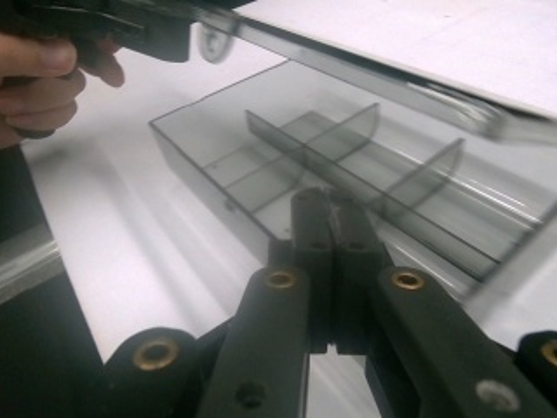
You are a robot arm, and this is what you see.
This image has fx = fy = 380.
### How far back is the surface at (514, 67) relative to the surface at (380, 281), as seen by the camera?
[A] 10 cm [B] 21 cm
[B] 21 cm

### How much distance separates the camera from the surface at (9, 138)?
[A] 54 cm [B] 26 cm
[B] 26 cm

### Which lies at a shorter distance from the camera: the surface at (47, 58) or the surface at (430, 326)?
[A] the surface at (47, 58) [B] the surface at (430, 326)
[B] the surface at (430, 326)

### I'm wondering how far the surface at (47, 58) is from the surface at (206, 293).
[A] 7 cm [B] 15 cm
[B] 15 cm

